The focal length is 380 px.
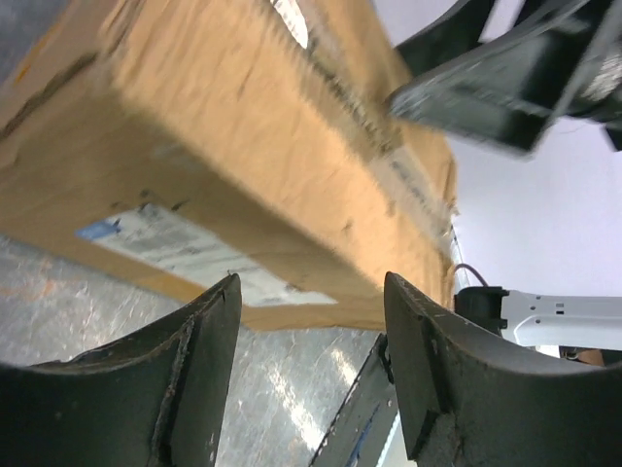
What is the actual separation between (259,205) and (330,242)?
0.039m

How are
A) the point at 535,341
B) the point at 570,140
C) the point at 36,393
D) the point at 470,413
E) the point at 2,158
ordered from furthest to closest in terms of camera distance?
the point at 570,140 > the point at 535,341 > the point at 2,158 > the point at 470,413 > the point at 36,393

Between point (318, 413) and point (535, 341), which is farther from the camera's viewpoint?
point (535, 341)

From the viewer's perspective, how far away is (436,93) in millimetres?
192

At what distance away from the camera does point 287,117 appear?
14.2 centimetres

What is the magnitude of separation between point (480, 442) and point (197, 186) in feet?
0.351

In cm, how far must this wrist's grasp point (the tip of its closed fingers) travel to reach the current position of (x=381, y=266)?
5.6

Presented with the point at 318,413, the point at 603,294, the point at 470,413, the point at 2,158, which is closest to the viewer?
the point at 470,413

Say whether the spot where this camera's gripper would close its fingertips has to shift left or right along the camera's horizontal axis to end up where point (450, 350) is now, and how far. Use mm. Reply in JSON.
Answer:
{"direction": "right", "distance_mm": 29}

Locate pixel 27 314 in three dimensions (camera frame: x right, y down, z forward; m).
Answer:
(-0.166, 0.046, 0.216)

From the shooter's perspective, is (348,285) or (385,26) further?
(385,26)

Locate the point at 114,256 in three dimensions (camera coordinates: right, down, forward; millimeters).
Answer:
(-115, 12, 214)

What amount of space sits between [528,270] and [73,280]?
0.819 metres

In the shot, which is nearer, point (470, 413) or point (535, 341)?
point (470, 413)

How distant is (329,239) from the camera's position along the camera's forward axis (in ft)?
0.523

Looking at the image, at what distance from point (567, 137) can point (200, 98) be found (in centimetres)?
70.3

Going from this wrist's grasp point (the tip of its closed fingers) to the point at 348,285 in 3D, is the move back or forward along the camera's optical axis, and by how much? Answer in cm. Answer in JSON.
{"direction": "forward", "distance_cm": 4.8}

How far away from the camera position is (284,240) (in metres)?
0.159

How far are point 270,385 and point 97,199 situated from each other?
0.268 metres

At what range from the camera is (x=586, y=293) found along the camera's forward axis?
2.483ft

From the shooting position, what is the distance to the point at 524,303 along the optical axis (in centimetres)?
48.3

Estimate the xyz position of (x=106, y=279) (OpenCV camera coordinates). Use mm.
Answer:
(-140, 30, 252)

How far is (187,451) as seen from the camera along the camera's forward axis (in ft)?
0.283

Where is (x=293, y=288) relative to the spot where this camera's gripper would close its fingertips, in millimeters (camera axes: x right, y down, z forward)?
(-11, 11, 69)

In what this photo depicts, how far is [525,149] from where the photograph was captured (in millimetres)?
202

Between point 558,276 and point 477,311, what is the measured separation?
0.379 meters

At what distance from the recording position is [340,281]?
195mm
